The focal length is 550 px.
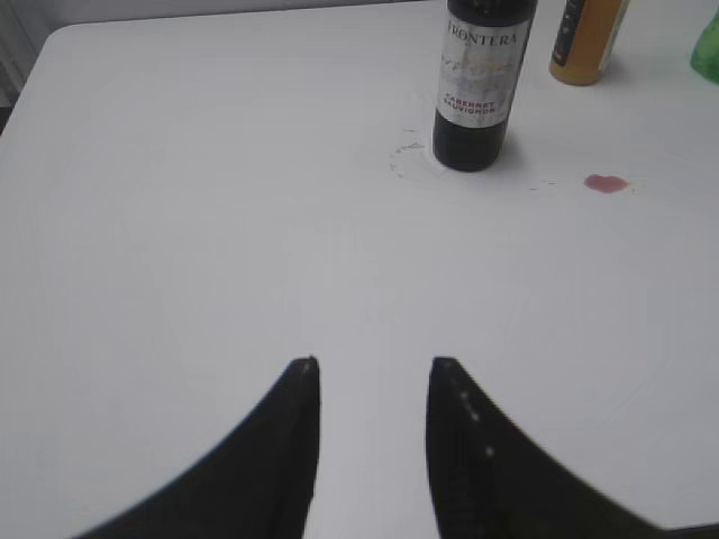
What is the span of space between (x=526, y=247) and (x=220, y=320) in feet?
0.735

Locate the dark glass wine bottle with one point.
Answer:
(480,85)

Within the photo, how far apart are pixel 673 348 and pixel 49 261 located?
432mm

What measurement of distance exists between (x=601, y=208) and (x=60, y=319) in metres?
0.400

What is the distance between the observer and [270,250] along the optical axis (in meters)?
0.408

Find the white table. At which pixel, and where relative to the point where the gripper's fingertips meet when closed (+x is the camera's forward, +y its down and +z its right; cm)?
(202, 225), offset (30.5, -5.4, -12.6)

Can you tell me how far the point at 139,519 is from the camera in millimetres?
64

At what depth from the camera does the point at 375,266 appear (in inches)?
15.63

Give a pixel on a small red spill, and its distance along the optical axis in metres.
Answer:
[607,183], 0.447 metres

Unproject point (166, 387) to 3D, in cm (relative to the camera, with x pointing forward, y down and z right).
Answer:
(34.1, 8.3, -12.1)

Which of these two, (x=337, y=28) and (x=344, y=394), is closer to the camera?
(x=344, y=394)

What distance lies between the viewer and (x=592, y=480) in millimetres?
303

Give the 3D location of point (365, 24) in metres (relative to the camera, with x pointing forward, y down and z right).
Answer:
(0.607, -0.251, 0.003)

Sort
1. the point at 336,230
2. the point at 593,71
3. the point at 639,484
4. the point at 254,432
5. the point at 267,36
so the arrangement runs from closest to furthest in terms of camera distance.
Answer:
the point at 254,432, the point at 639,484, the point at 336,230, the point at 593,71, the point at 267,36

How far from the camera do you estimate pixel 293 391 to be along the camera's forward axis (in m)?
0.100

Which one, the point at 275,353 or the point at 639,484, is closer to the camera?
the point at 639,484

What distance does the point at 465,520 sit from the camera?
85 millimetres

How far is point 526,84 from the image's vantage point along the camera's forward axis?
1.749 feet

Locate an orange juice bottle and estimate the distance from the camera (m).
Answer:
(586,43), 0.498 m

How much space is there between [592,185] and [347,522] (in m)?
0.314

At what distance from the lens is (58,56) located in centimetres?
57.5
